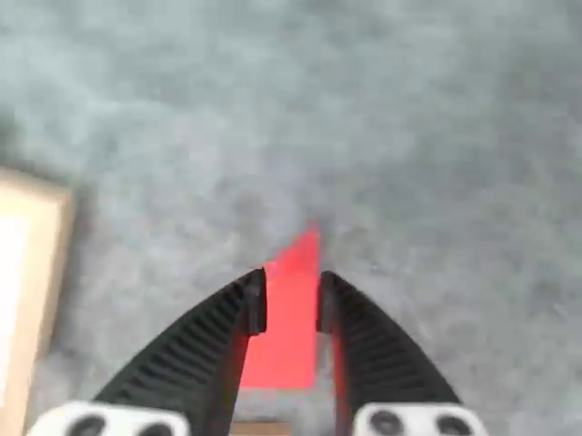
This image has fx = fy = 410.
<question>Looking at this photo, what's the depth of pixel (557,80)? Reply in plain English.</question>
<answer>The distance from the camera to pixel (557,80) is 12.1 cm.</answer>
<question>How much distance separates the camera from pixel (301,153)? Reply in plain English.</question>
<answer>The photo places pixel (301,153) at a depth of 13.1 cm.</answer>
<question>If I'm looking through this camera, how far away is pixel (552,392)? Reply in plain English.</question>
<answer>Pixel (552,392) appears at a camera distance of 17.2 cm.</answer>
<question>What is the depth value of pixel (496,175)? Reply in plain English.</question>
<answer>In camera coordinates, pixel (496,175) has a depth of 13.4 cm.</answer>
